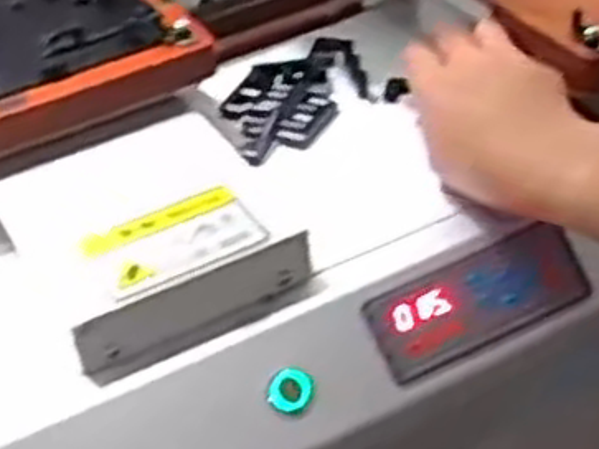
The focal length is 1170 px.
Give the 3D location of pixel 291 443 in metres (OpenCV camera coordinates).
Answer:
(-0.004, 0.098, 0.526)

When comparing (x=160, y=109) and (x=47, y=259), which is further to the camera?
(x=160, y=109)

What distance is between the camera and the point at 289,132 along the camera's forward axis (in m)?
0.646

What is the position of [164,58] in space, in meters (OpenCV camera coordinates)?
(-0.070, -0.086, 0.606)

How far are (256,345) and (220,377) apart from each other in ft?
0.071

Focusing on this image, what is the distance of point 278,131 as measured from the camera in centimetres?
64.8

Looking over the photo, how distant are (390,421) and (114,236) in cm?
15.4

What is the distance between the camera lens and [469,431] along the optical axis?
1.968 feet

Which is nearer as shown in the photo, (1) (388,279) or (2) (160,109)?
(1) (388,279)

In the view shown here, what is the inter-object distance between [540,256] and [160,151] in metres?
0.201

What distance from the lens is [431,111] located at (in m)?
0.594

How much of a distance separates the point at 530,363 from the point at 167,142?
21.7 centimetres

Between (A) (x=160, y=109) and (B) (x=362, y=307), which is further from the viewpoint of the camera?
(A) (x=160, y=109)

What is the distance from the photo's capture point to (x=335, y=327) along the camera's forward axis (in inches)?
21.28

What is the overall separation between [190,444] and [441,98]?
8.32 inches

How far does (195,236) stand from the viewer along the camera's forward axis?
0.546 meters

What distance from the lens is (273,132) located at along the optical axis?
64.7 cm

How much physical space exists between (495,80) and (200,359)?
0.656ft

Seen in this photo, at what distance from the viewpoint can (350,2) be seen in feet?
2.431

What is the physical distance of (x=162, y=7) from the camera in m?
0.645

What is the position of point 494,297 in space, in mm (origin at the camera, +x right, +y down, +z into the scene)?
(93, 35, 565)
